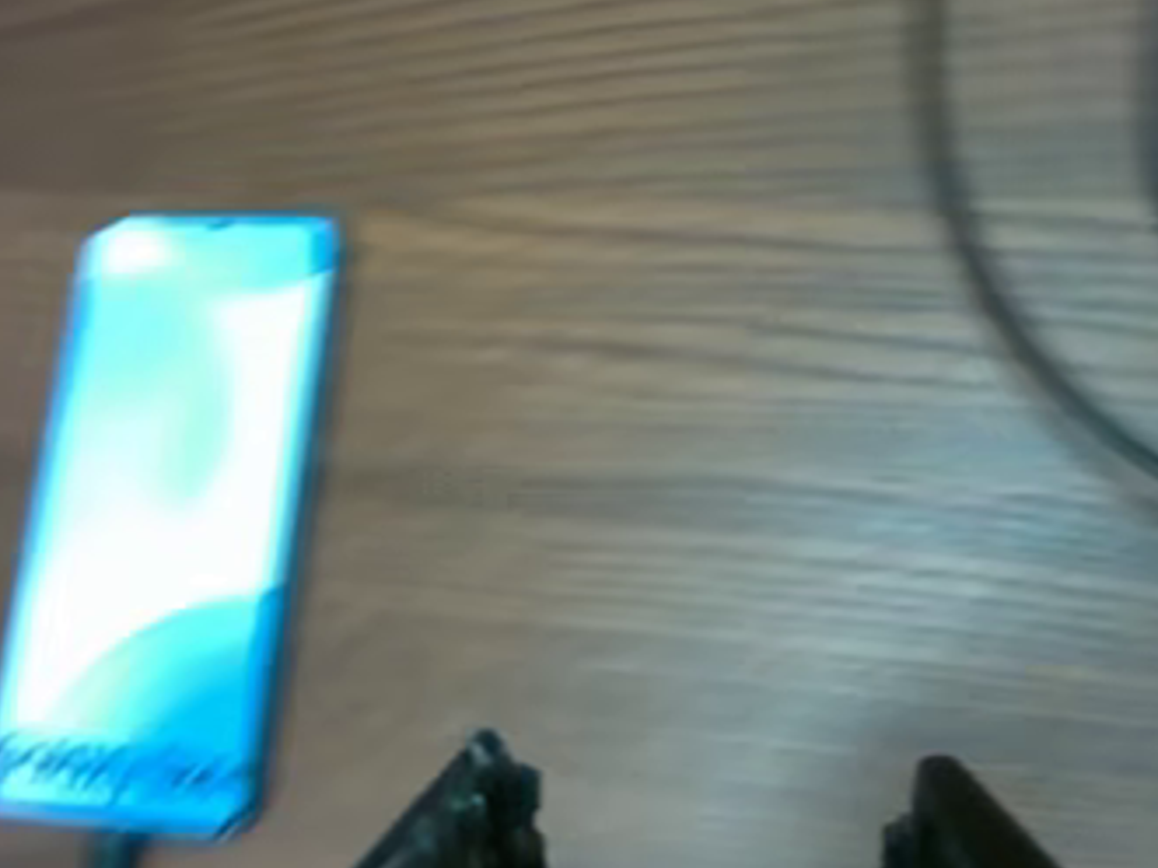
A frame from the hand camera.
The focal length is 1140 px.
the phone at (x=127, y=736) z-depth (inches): 10.9
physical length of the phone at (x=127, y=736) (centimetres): 15.7
